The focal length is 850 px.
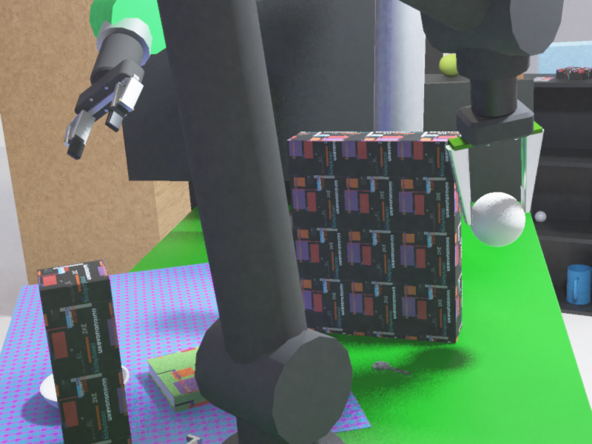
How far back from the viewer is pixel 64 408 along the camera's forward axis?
0.864m

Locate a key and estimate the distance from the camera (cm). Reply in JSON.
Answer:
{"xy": [386, 366], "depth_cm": 106.9}

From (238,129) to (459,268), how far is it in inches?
21.01

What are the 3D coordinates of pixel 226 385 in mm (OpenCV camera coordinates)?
(-65, 151, 781)

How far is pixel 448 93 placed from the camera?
1713mm

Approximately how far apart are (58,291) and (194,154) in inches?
9.18

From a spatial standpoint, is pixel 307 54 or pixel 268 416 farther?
pixel 307 54

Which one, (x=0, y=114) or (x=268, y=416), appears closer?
(x=268, y=416)

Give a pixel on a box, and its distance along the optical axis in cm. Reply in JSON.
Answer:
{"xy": [377, 234], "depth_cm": 111.6}

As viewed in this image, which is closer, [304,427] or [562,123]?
[304,427]

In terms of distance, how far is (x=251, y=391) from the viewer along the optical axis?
29.74 inches

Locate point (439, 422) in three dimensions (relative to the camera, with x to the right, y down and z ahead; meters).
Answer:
(0.159, 0.222, 0.939)

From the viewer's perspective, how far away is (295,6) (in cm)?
154.8

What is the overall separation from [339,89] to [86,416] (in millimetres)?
881

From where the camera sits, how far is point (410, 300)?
1.128m

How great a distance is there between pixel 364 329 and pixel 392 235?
144 mm

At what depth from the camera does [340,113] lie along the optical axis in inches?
62.43

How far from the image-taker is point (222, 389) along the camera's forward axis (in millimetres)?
785

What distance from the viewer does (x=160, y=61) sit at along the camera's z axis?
5.409ft

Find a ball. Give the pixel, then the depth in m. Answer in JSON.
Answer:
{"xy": [497, 219], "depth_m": 1.008}
